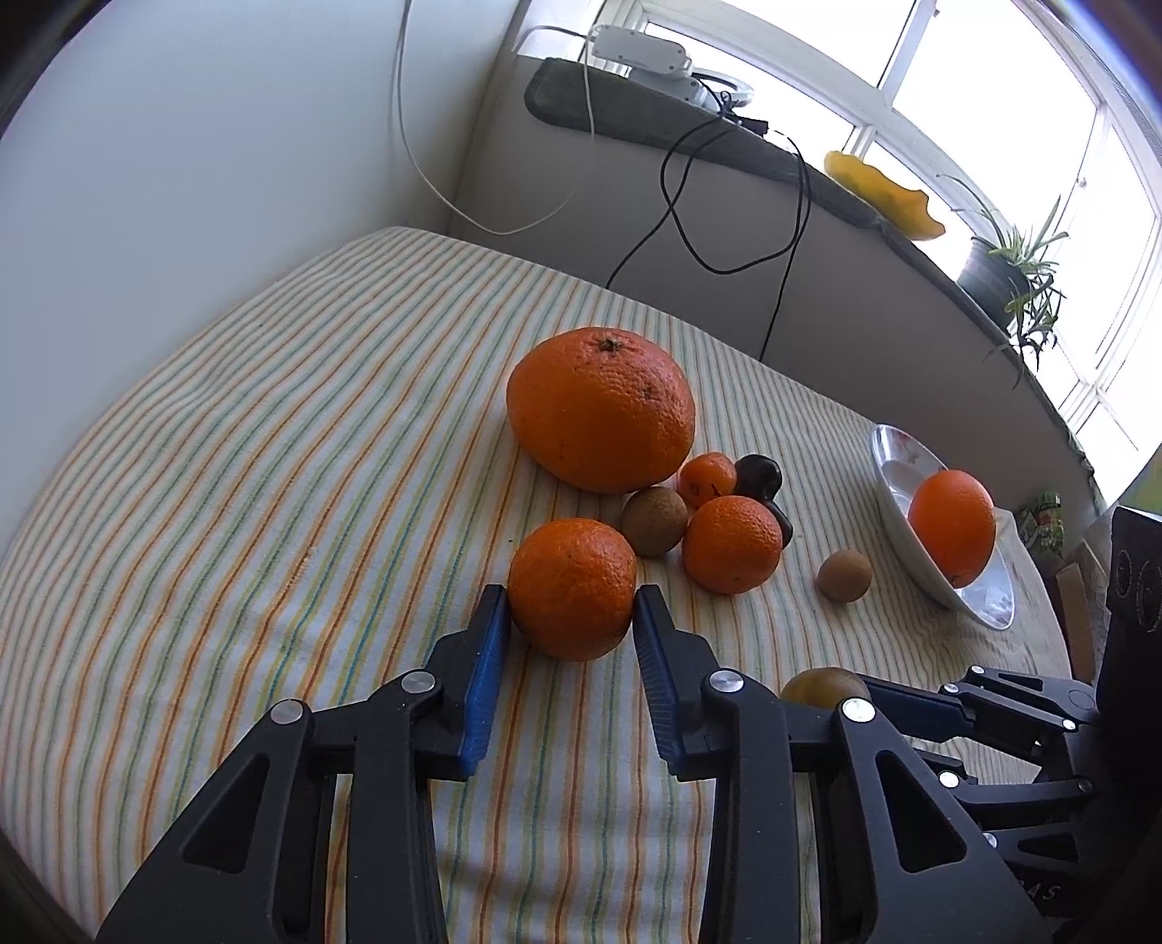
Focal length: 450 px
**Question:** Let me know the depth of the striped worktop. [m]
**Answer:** 0.133 m.

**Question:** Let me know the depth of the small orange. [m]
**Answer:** 0.106 m.

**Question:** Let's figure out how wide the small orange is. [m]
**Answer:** I'd put it at 0.033 m.

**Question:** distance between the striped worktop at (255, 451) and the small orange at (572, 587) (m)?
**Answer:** Estimated: 0.124 m.

